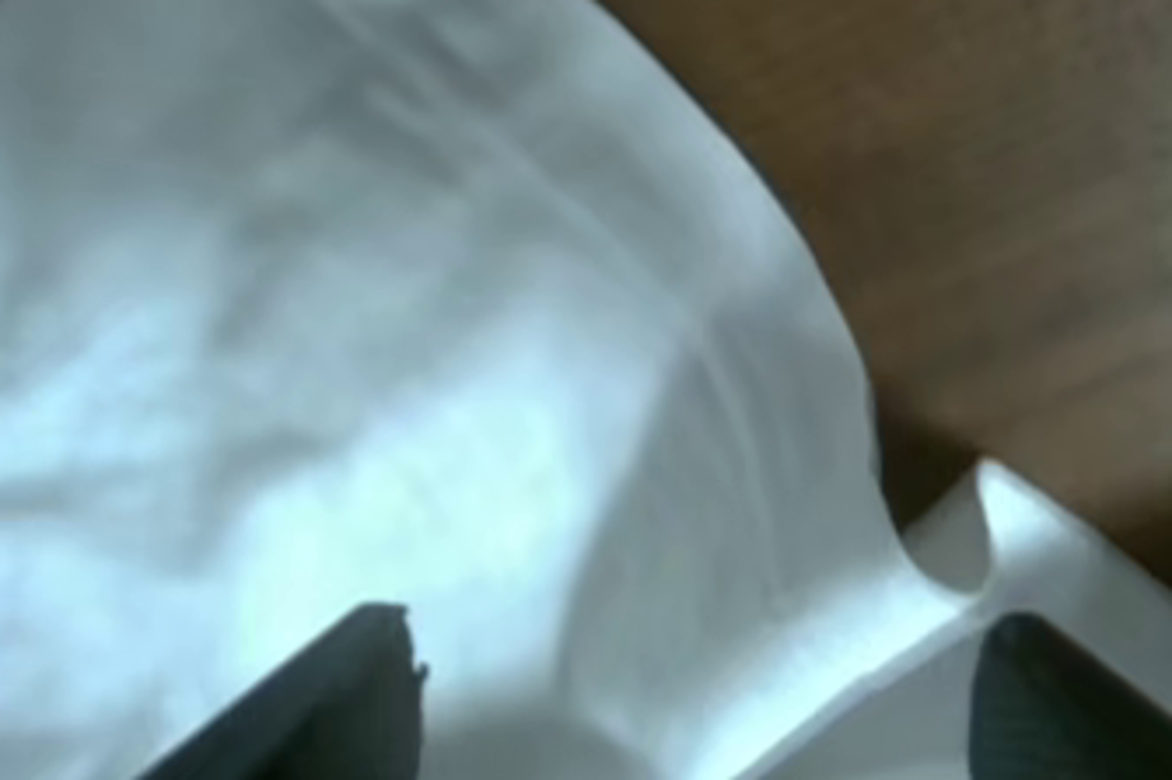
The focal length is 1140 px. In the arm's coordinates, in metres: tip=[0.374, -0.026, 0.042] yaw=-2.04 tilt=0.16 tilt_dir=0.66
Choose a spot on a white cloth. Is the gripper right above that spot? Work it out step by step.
White cloth: at (288, 309)
Where the gripper would land: (754, 389)
Error right in the picture ≈ -0.062 m
Error up in the picture ≈ 0.007 m
Picture right, in the arm's axes = (cos(yaw), sin(yaw)) = (cos(-2.04), sin(-2.04)) = (-0.452, -0.892)
Picture up, in the arm's axes = (-sin(yaw), cos(yaw)) = (0.892, -0.452)
Move = error right · picture right + error up · picture up = -0.062 · (-0.452, -0.892) + 0.007 · (0.892, -0.452) = (0.034, 0.052) m
New position = tip + move = (0.374, -0.026) + (0.034, 0.052) = (0.408, 0.026) m
Length of the move = √(0.034² + 0.052²) = 0.062 m
Lined up (within 0.02 m)? 0.062 ≥ 0.02, so no
